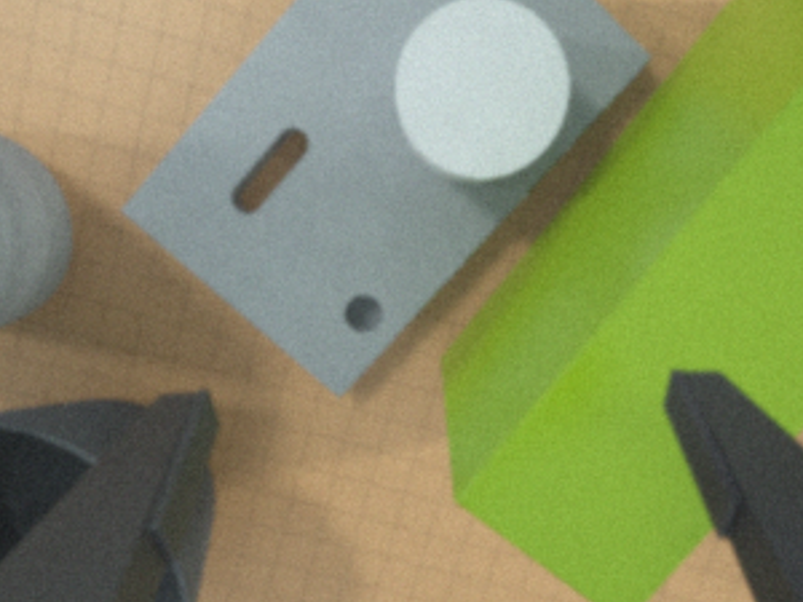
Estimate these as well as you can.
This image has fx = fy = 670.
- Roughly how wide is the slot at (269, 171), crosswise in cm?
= 1
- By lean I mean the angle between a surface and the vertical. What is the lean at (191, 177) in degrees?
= 90
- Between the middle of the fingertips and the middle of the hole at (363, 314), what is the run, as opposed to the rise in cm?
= 3
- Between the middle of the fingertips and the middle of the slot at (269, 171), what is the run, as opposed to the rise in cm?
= 7
